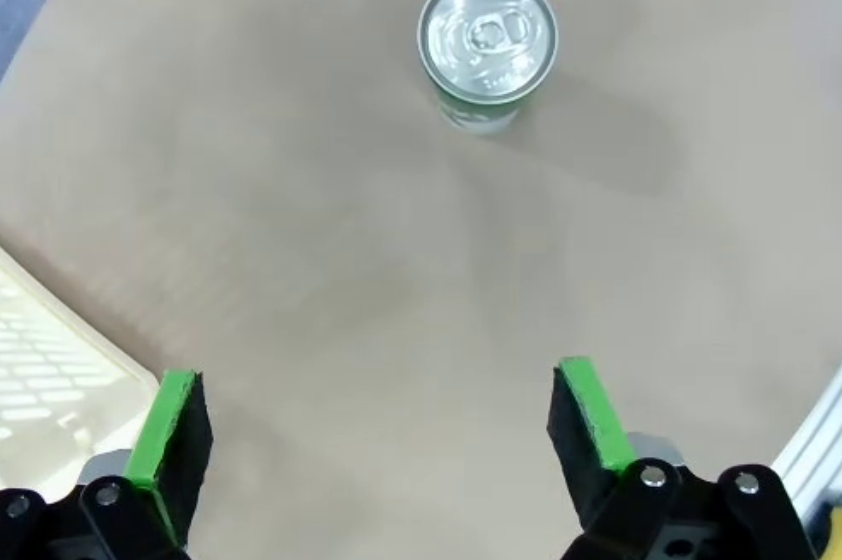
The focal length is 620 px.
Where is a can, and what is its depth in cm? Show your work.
Pixel: (487, 31)
Edge pixels: (427, 3), (536, 87)
Span in the image = √((536 − 427)² + (87 − 3)²) = 138 px
Physical span ≈ 5.2 cm
Depth = focal length × physical span / span in the image = 620 × 5.2 / 138 = 23.4 cm
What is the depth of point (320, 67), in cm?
36.1
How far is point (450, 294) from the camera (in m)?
0.356
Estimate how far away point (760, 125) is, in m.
0.328
